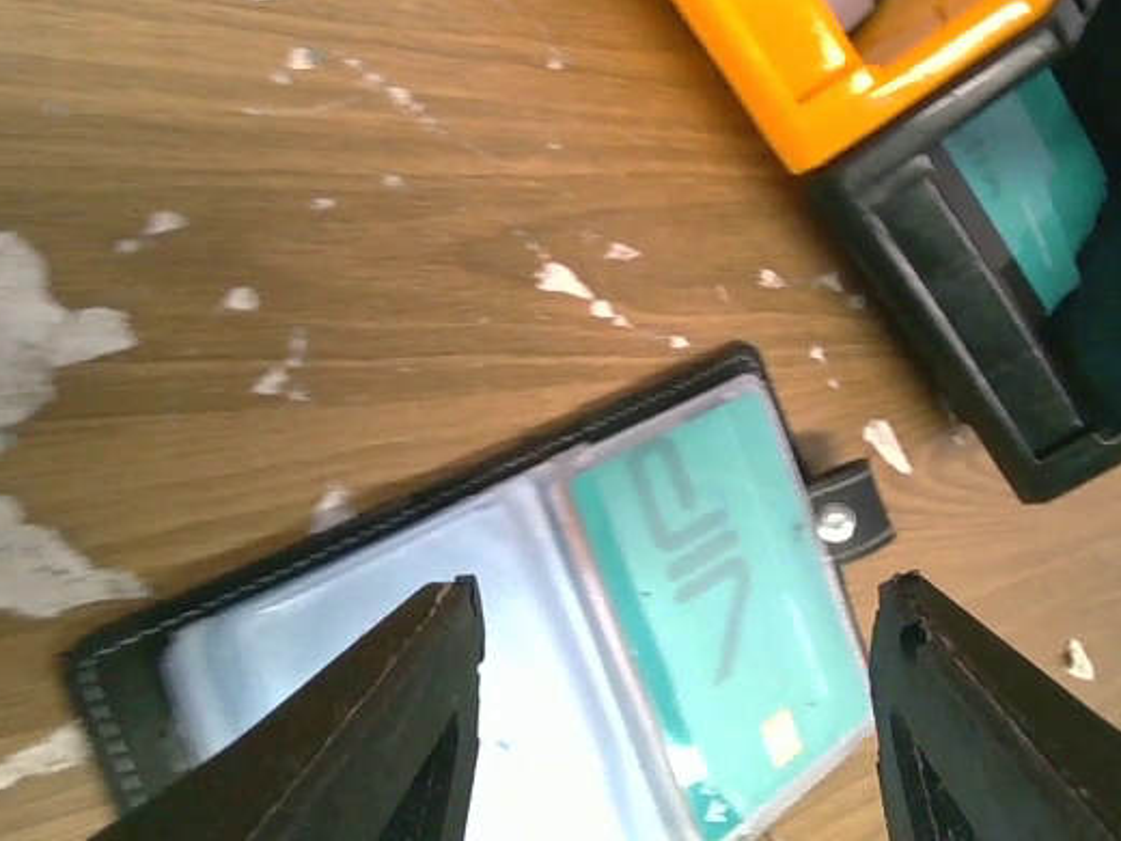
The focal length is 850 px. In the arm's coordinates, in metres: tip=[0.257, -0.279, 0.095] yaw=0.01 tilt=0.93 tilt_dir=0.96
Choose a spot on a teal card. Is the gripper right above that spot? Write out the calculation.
Teal card: at (742, 645)
Spot straight below the gripper: (403, 609)
Offset right in the image ≈ 0.074 m
Offset up in the image ≈ -0.011 m
Image right, in the arm's axes = (cos(yaw), sin(yaw)) = (cos(0.01), sin(0.01)) = (1.000, 0.010)
Image up, in the arm's axes = (-sin(yaw), cos(yaw)) = (-0.010, 1.000)
Move = offset right × image right + offset up × image up = 0.074 × (1.000, 0.010) + (-0.011) × (-0.010, 1.000) = (0.074, -0.010) m
New position = tip + move = (0.257, -0.279) + (0.074, -0.010) = (0.331, -0.289) m
Distance to move = √(0.074² + (-0.010)²) = 0.075 m
Lined up (within 0.02 m)? 0.075 ≥ 0.02, so no
